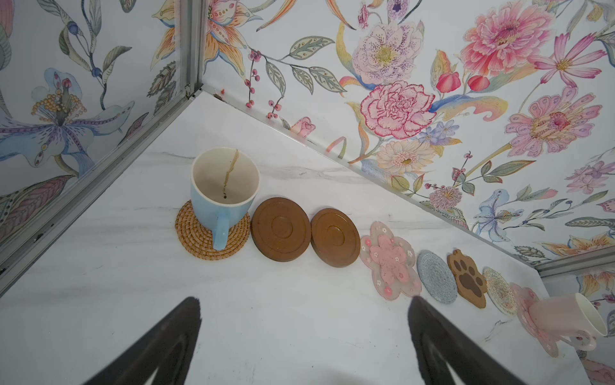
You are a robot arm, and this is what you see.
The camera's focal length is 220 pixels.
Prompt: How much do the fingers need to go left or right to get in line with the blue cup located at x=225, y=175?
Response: Left 4.5 inches

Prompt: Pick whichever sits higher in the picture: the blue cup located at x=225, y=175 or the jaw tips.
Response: The blue cup located at x=225, y=175

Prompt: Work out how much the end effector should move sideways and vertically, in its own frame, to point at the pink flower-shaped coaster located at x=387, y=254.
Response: Right 7.1 inches and down 9.3 inches

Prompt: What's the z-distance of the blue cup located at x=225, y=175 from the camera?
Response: 12.7 inches

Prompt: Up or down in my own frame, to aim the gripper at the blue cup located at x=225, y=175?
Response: Down

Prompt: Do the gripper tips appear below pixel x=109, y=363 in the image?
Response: No

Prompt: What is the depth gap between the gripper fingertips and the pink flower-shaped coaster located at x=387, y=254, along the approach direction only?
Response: 11.3 inches

